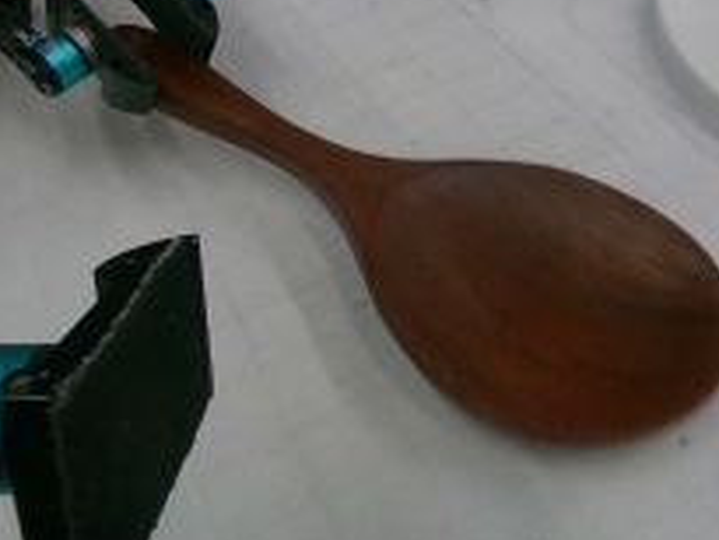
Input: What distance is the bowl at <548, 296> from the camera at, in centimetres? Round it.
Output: It's 18 cm away.
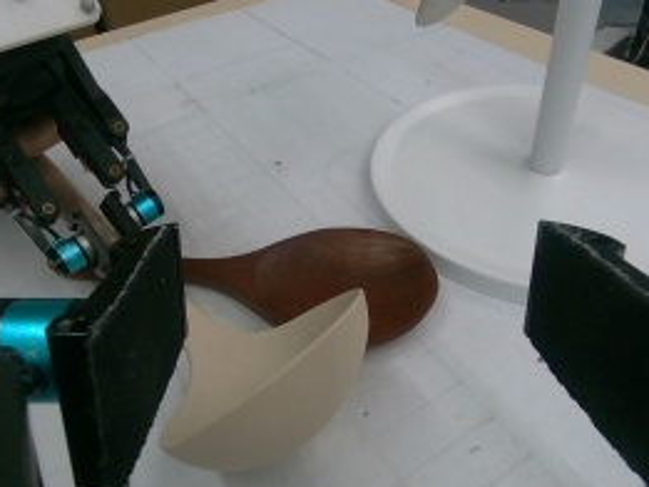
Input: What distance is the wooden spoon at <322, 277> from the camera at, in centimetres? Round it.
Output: It's 27 cm away.
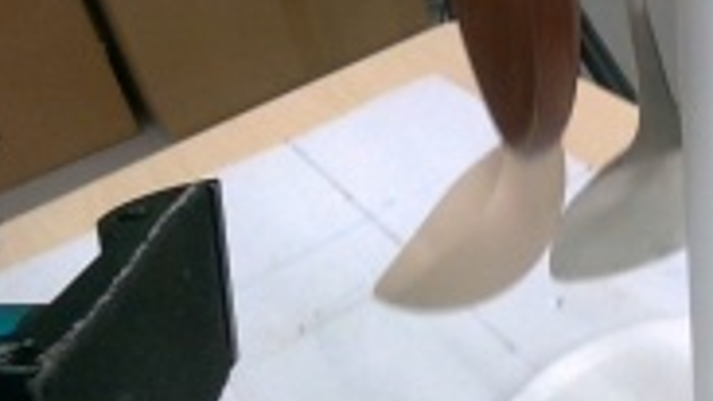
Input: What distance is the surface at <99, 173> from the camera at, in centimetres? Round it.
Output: It's 198 cm away.
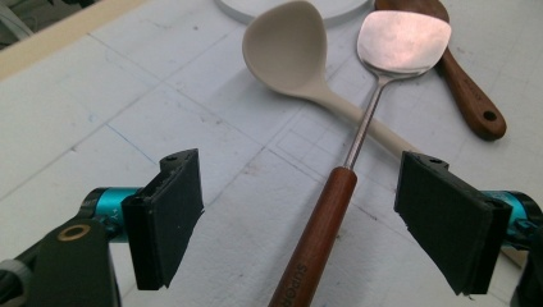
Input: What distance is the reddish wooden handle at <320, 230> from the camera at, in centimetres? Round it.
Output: It's 15 cm away.
